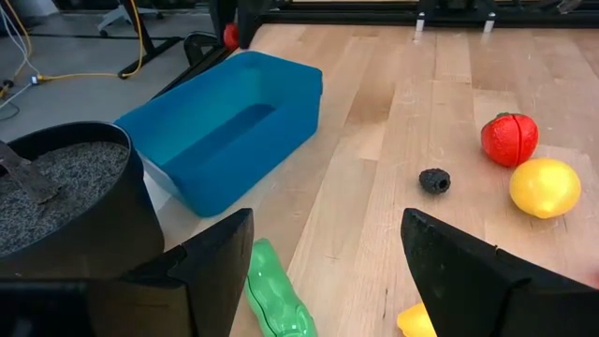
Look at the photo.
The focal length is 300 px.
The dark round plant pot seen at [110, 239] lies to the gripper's left.
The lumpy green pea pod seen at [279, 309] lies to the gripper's left.
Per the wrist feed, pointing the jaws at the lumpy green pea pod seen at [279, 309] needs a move down.
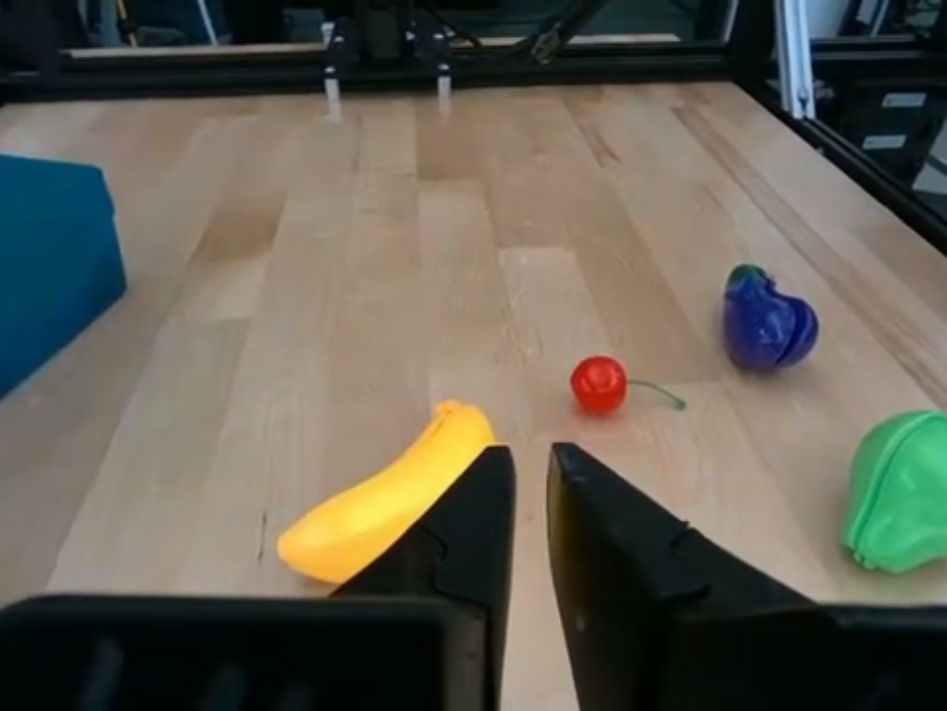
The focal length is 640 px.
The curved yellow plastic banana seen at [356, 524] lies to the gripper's left.
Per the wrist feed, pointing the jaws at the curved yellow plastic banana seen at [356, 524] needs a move down.
